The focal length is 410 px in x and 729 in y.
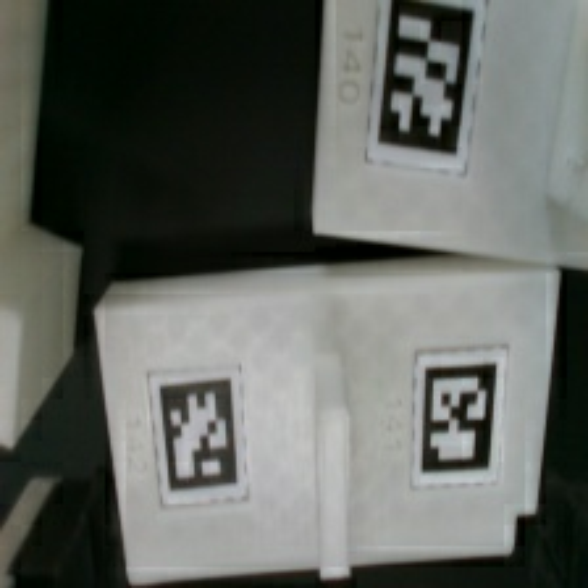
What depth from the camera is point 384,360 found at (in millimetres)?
115

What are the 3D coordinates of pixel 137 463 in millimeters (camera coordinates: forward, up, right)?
(119, -28, -46)

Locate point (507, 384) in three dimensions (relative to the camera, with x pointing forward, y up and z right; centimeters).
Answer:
(11.7, -1.5, 5.9)

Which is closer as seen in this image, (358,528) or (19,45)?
(19,45)

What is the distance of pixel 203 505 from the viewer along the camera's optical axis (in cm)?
12.2

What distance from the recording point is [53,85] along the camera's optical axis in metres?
0.11

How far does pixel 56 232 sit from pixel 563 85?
5.33 inches

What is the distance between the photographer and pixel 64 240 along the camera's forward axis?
11.8 centimetres

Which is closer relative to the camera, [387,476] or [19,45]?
[19,45]

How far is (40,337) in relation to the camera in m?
0.10

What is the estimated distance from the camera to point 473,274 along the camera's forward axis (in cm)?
11.1

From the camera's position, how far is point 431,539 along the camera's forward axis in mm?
126

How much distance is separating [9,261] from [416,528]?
0.388ft

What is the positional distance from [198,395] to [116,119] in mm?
48

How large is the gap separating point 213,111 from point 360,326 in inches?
2.04

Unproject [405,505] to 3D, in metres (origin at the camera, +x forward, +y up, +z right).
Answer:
(0.124, -0.036, 0.032)

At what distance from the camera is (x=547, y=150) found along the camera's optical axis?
0.10 m

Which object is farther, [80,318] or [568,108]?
[80,318]

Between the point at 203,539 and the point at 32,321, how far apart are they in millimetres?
57

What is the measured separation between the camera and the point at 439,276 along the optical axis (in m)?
0.11

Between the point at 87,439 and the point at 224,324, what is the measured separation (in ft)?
0.18
